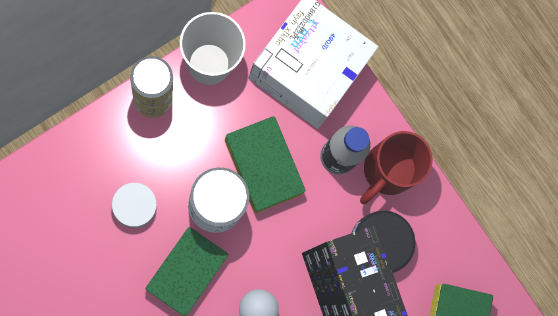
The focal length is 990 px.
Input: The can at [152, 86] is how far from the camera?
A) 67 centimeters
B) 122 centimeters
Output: B)
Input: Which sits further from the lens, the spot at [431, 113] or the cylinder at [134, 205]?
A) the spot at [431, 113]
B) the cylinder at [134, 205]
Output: A)
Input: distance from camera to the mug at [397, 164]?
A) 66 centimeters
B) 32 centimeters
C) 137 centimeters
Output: C)
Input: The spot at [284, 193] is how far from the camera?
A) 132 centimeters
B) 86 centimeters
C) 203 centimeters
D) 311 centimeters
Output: A)
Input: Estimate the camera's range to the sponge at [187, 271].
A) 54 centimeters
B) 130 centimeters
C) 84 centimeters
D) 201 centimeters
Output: B)
